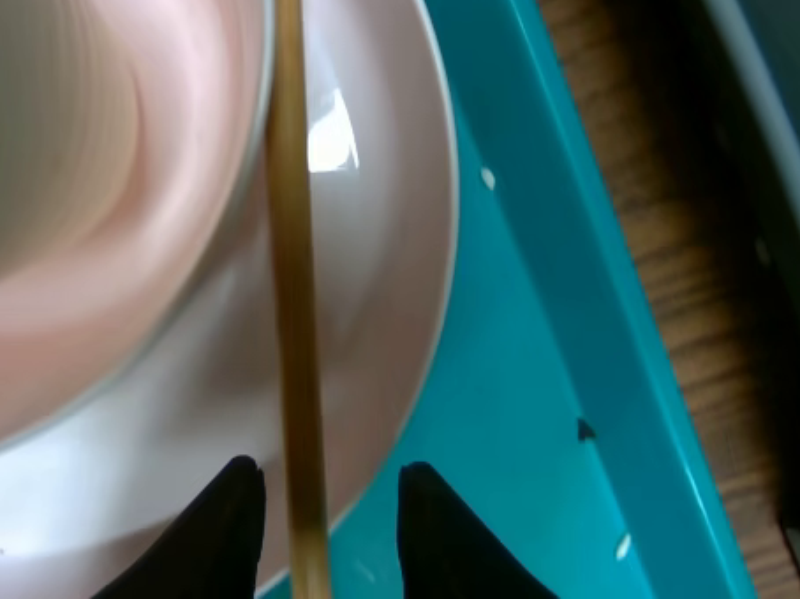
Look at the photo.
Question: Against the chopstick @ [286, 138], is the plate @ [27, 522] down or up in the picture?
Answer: Down.

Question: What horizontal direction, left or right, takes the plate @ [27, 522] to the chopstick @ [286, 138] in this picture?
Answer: Right.

